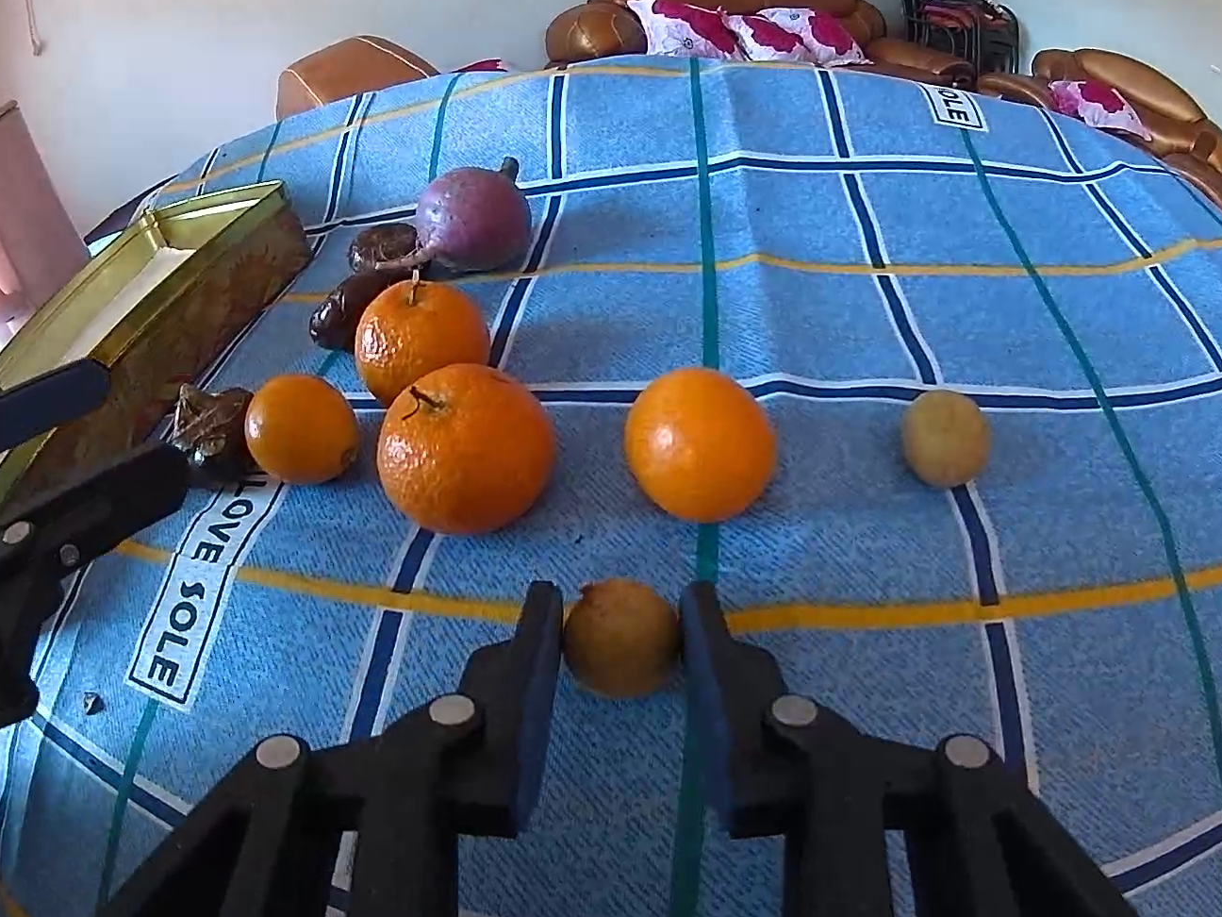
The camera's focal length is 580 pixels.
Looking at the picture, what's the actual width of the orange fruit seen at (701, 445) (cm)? It's about 3.9 centimetres across.
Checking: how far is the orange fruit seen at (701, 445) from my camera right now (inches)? Somewhere near 5.3 inches.
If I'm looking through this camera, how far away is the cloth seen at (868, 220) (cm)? Close to 23.7 centimetres.
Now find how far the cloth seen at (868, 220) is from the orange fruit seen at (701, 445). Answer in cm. My estimate is 17.8 centimetres.
